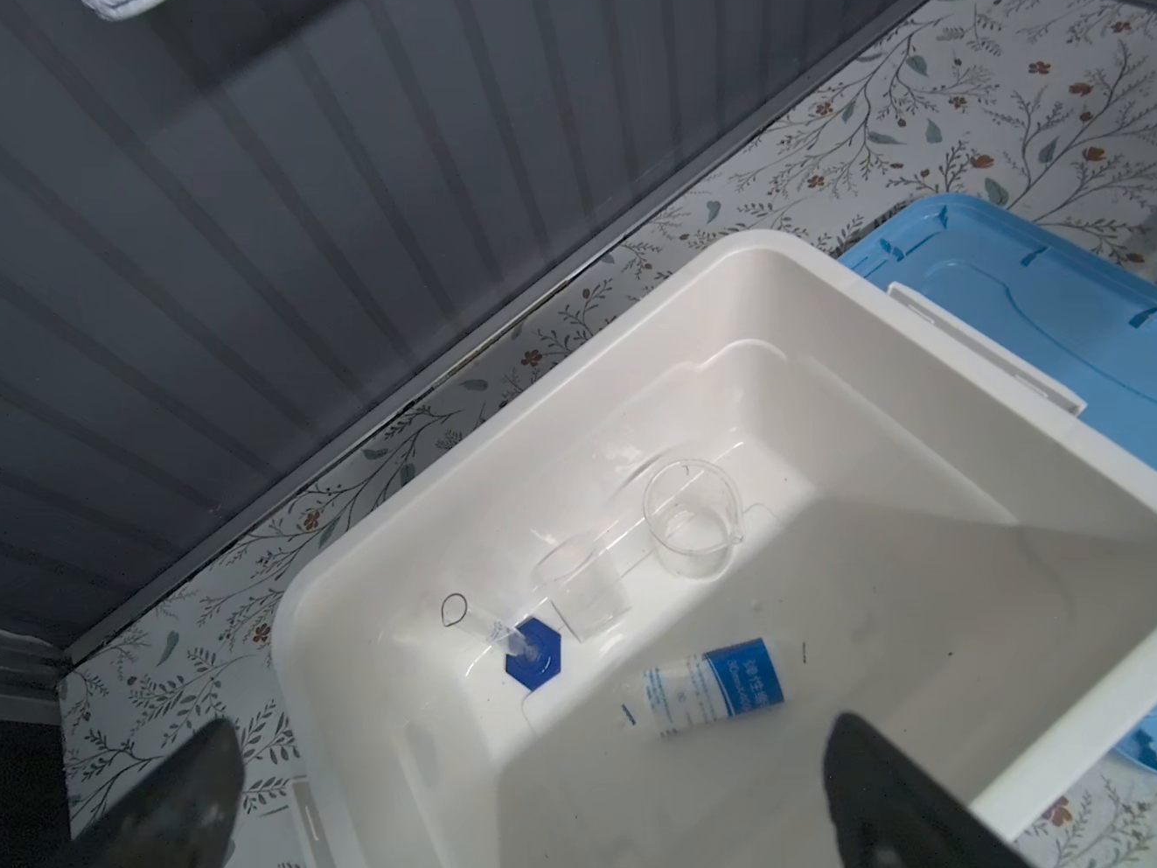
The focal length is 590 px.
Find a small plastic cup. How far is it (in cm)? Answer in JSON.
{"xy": [689, 492], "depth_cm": 43.2}
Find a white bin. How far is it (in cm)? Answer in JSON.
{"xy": [993, 579], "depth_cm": 29.5}
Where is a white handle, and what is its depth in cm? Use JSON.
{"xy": [928, 310], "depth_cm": 28.8}
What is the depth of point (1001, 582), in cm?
29.0
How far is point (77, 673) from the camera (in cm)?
51.9
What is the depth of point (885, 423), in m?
0.304
